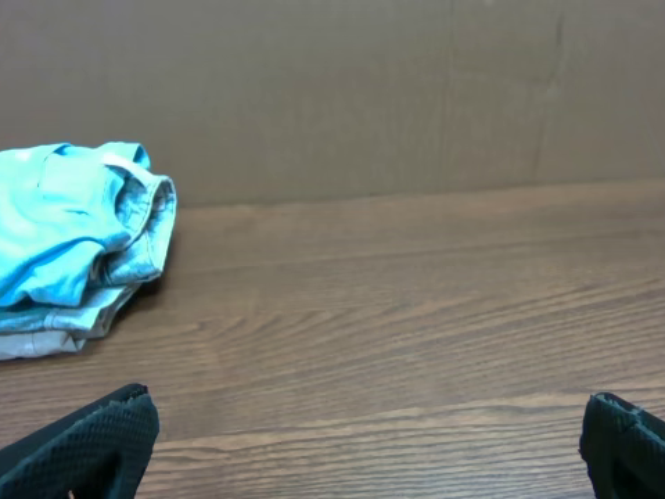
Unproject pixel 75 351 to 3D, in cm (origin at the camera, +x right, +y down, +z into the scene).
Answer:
(-20.4, 8.1, 37.6)

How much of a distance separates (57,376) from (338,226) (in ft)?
1.033

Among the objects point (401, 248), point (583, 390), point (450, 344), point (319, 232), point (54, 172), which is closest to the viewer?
point (583, 390)

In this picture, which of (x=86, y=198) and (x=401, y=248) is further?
(x=401, y=248)

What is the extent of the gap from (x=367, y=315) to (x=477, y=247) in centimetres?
17.0

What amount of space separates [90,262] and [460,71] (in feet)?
1.523

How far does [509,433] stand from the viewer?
0.918 ft

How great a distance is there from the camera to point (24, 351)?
362mm

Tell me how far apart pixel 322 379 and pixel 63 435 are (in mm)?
272

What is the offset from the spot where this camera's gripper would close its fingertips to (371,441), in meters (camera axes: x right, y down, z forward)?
(0.018, 0.088, 0.189)

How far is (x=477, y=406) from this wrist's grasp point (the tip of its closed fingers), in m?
0.237

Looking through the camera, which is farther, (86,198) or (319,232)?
(319,232)

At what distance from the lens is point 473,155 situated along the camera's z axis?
2.007 ft

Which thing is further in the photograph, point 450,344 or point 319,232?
point 319,232

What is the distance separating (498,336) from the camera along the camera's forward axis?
1.184ft

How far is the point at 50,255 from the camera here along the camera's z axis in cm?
34.6

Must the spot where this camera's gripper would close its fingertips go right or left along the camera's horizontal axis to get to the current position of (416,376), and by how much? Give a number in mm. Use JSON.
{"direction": "right", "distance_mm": 55}

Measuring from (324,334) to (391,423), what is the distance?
0.340 ft

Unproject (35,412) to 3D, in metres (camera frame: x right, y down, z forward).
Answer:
(-0.203, 0.112, 0.326)

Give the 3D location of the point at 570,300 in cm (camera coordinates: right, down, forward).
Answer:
(22.0, 4.7, 39.7)

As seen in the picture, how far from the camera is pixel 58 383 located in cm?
34.8

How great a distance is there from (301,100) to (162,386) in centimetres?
37.5

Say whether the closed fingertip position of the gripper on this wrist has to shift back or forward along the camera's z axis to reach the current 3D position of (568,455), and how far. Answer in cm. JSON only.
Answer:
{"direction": "forward", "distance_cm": 16.8}

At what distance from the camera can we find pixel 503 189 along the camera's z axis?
629 mm

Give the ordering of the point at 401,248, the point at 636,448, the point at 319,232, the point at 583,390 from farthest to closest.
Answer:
the point at 319,232 > the point at 401,248 > the point at 583,390 > the point at 636,448

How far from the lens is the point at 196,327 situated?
396mm

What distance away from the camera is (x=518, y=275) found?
43.6 cm
